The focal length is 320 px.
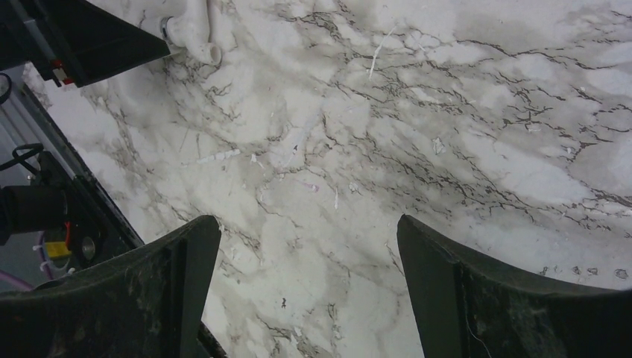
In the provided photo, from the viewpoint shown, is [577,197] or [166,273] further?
[577,197]

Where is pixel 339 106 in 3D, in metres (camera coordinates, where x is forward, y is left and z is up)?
(0.255, -0.017, 0.059)

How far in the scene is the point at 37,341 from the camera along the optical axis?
0.186 ft

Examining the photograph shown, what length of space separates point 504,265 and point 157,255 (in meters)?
0.100

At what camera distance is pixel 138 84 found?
37.7 cm

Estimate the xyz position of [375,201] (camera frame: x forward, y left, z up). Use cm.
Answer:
(24.2, -4.3, -1.5)

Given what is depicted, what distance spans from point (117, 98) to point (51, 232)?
232 mm

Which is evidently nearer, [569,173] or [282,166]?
[569,173]

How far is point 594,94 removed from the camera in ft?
0.589

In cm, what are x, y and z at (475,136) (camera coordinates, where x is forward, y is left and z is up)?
(20.9, -10.2, 2.9)

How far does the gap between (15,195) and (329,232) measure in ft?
1.343

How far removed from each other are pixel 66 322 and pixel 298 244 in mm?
218

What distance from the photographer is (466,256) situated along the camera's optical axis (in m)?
0.093

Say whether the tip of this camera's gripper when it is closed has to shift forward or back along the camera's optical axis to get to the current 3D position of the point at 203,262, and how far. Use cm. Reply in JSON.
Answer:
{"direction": "back", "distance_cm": 1.8}

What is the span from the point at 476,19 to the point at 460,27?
1.0 centimetres

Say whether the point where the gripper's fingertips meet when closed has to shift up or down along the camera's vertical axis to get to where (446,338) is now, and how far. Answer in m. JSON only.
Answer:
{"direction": "down", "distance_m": 0.026}

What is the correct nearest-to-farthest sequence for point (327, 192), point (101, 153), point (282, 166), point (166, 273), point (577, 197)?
point (166, 273) < point (577, 197) < point (327, 192) < point (282, 166) < point (101, 153)

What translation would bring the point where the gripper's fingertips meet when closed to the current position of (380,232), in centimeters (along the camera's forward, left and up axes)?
(9.1, -5.2, -1.9)

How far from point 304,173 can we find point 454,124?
12.1 centimetres

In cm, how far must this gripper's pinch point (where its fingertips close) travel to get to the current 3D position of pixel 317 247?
12.3

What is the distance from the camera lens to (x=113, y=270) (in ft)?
0.280

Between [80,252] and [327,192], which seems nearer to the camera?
[327,192]

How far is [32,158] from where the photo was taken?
0.488 metres

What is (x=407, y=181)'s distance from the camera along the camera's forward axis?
9.08 inches

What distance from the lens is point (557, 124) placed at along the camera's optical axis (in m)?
0.188

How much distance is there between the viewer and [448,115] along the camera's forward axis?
0.217m

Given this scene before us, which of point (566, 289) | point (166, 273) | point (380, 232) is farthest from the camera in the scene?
point (380, 232)
